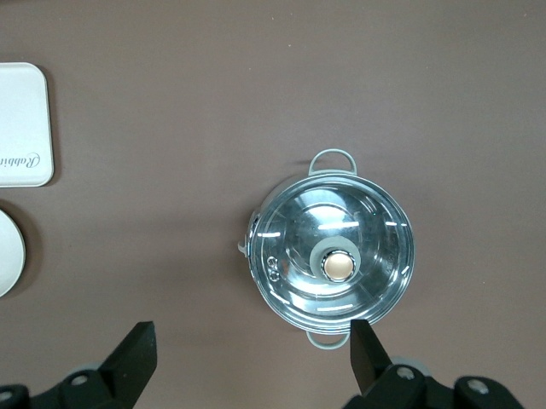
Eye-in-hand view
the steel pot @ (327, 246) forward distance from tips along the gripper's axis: 0.28 m
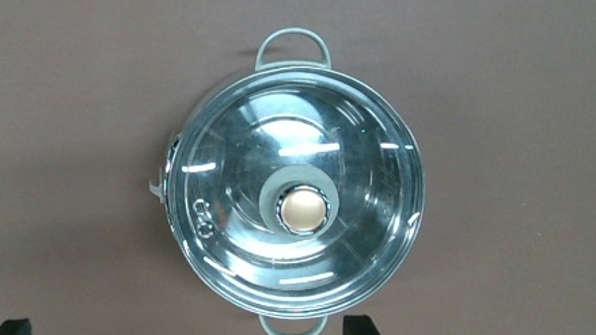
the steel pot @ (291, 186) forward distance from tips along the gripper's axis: 0.29 m
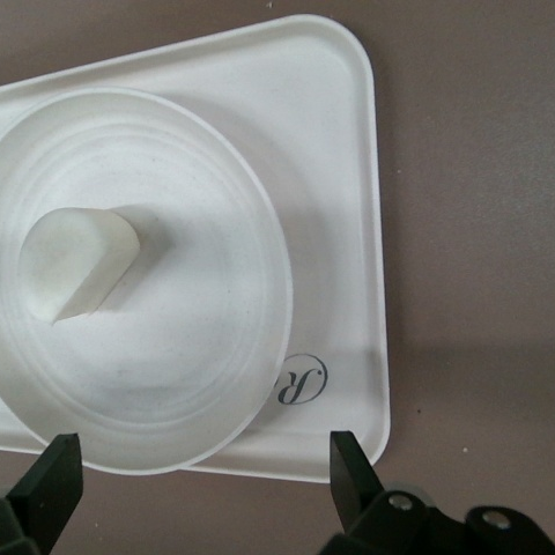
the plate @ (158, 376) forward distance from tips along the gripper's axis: 0.09 m
